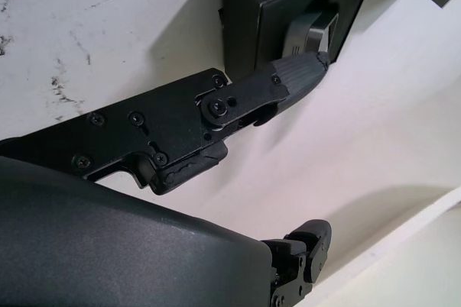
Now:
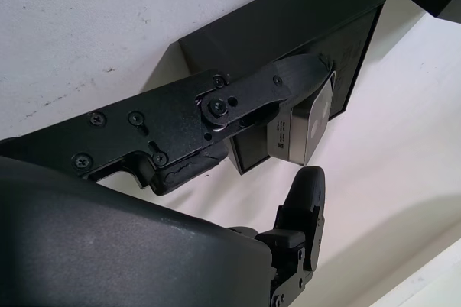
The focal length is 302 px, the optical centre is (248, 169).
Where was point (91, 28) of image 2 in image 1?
out of view
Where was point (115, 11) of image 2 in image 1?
out of view
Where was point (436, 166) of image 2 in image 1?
[391, 159]
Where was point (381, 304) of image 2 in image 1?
[338, 277]
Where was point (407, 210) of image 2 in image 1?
[364, 197]
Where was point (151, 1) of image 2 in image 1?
out of view
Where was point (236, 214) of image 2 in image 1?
[220, 171]
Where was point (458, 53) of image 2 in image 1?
[421, 44]
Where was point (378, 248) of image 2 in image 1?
[337, 230]
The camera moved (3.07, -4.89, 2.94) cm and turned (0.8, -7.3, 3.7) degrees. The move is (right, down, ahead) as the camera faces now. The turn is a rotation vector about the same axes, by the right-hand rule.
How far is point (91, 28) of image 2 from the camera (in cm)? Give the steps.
Same point in image 1: out of view, so can't triangulate
Depth by eye: about 10.8 cm
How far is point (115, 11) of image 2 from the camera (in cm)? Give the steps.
Same point in image 1: out of view, so can't triangulate
Depth by eye: about 10.8 cm
